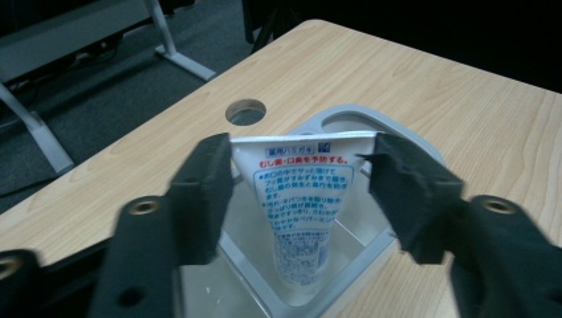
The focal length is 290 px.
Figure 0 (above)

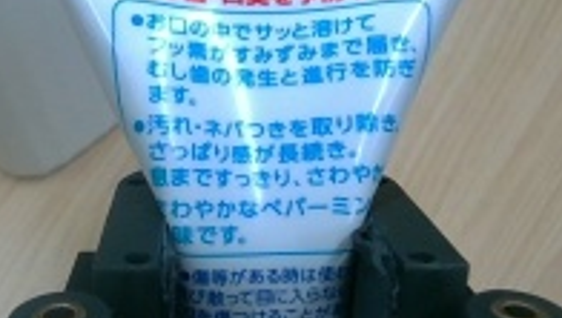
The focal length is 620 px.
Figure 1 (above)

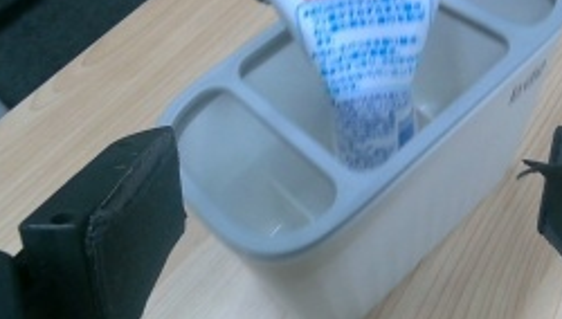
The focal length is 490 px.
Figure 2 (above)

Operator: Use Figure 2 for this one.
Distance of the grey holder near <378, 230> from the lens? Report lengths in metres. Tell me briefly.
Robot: 0.165 m, roughly.
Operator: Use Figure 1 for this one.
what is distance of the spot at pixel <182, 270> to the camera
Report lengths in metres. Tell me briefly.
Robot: About 0.091 m from the camera.
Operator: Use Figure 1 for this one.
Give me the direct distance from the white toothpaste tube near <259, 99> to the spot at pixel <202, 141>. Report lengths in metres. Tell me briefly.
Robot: ~0.010 m
